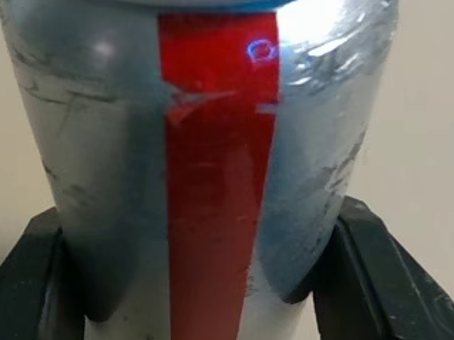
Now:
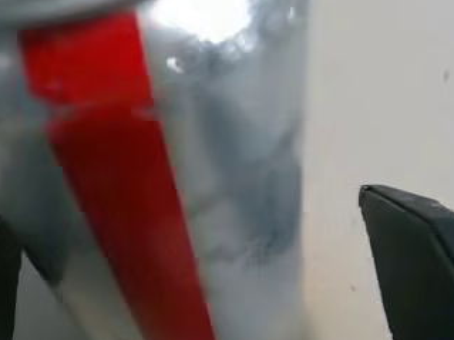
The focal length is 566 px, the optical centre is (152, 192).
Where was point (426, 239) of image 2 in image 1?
on the gripper
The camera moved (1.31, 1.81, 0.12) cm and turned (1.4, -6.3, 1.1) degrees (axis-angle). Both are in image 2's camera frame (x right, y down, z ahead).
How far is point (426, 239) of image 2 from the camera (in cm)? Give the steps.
Match in image 1: it moves with the camera, so can't triangulate
Depth by eye ≈ 9.4 cm
